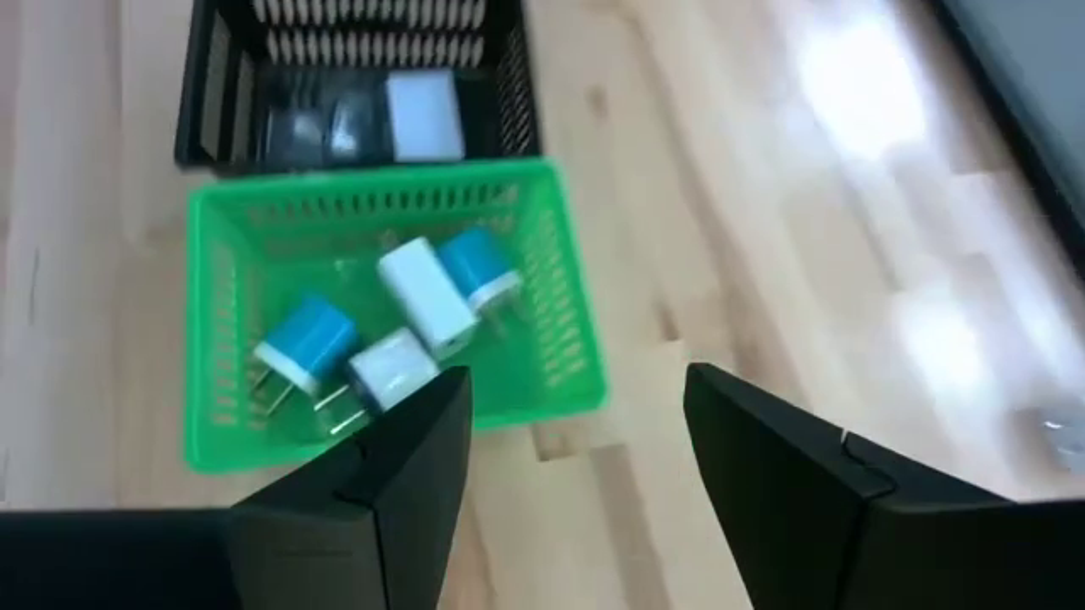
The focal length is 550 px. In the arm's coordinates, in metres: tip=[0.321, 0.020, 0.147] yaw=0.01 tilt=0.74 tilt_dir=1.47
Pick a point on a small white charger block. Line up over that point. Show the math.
Small white charger block: pixel (434, 305)
Going straight down, the gripper lands at: (528, 469)
Error right in the image: about -0.044 m
Error up in the image: about 0.063 m
Image right, in the arm's axes = (cos(yaw), sin(yaw)) = (cos(0.01), sin(0.01)) = (1.000, 0.010)
Image up, in the arm's axes = (-sin(yaw), cos(yaw)) = (-0.010, 1.000)
Move = error right * image right + error up * image up = -0.044 * (1.000, 0.010) + 0.063 * (-0.010, 1.000) = (-0.045, 0.063) m
Goal = tip + move = (0.321, 0.020) + (-0.045, 0.063) = (0.276, 0.083) m
Distance to move = sqrt((-0.045)^2 + 0.063^2) = 0.077 m
Lined up already (within 0.02 m)? 0.077 >= 0.02, so no
